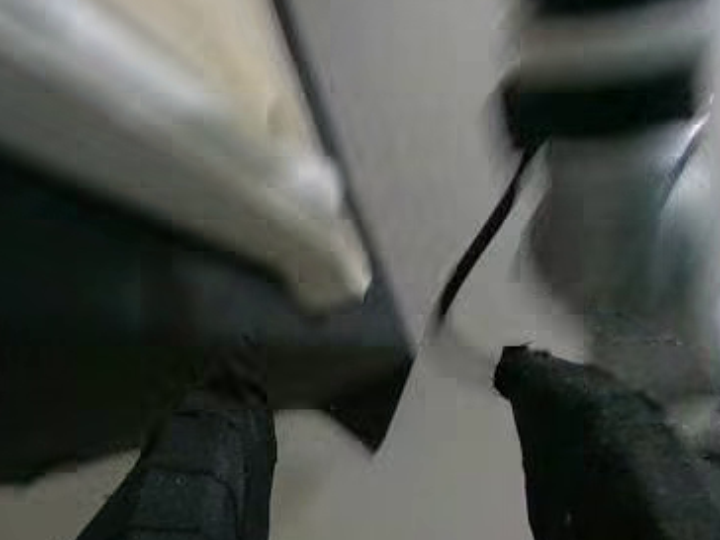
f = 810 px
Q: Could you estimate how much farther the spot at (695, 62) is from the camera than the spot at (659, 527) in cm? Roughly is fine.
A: 16 centimetres
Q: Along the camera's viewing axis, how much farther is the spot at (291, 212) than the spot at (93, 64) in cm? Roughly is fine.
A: 13 centimetres
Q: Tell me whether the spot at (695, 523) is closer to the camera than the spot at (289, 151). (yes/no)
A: yes
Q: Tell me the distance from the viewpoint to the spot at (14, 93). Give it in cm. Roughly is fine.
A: 21 centimetres
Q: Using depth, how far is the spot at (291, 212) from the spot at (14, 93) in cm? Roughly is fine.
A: 17 centimetres
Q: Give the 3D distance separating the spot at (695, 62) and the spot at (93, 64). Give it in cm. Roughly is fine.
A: 17 centimetres
